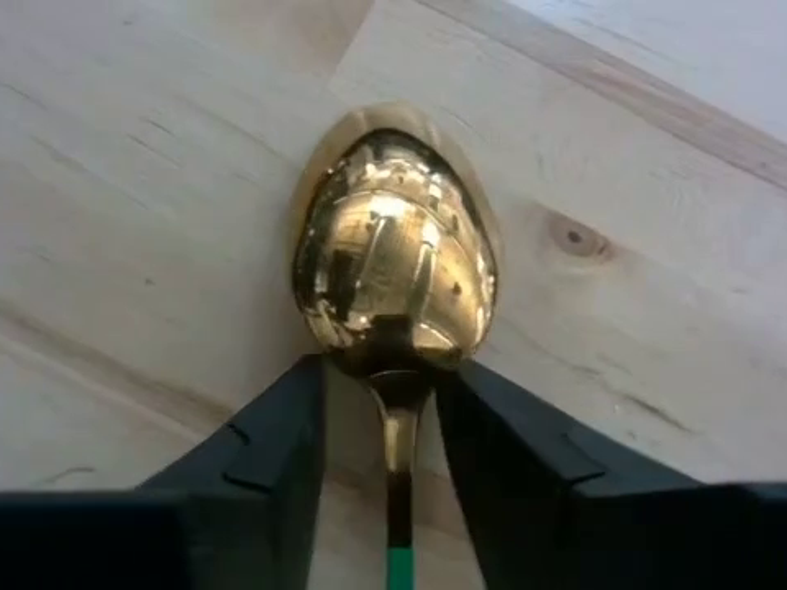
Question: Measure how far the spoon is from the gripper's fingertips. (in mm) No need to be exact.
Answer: 31 millimetres

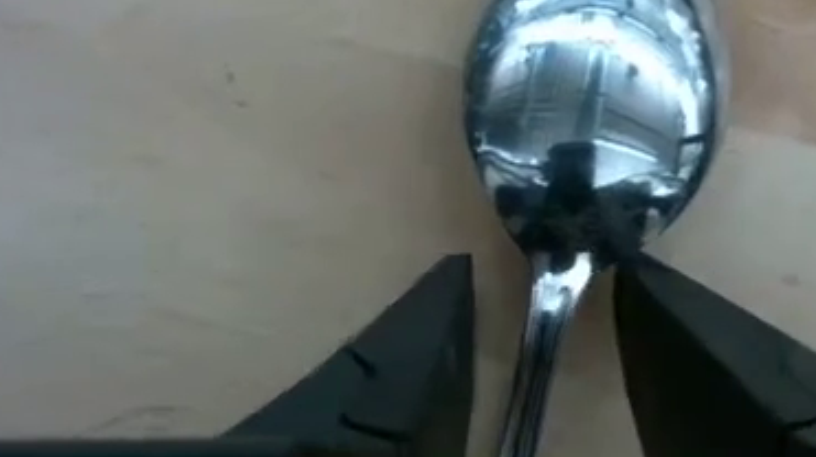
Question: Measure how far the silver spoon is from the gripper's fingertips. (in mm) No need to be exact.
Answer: 36 millimetres

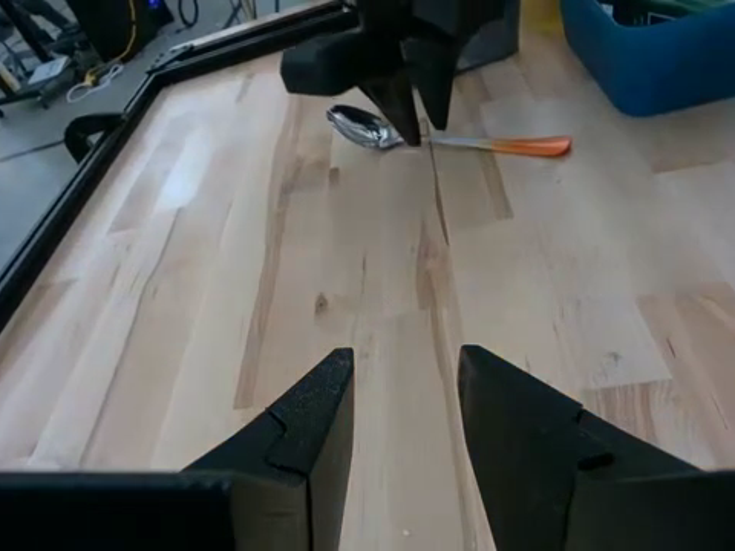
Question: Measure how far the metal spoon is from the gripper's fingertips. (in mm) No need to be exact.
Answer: 348 millimetres

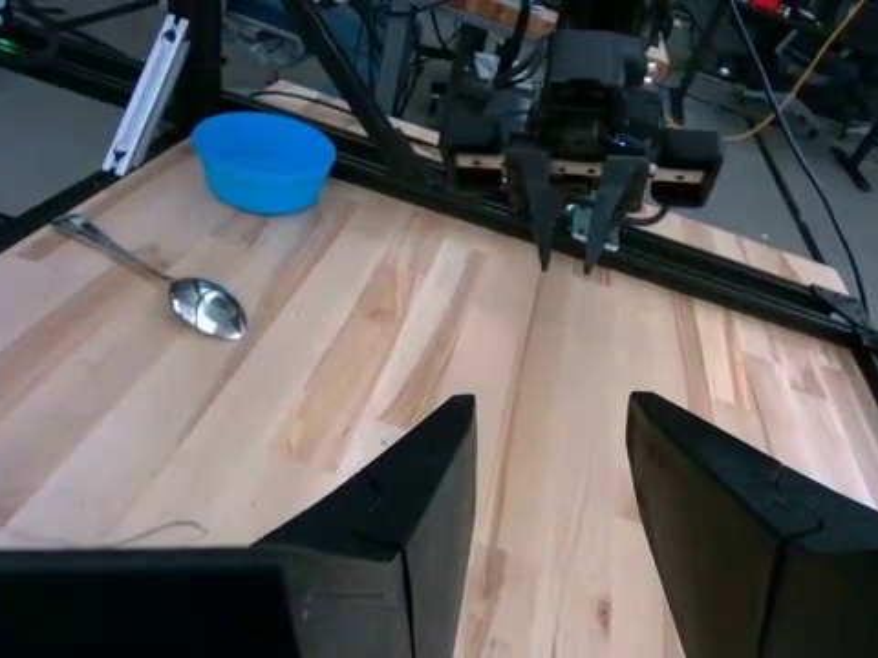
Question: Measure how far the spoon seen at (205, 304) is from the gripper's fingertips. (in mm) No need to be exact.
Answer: 379 millimetres

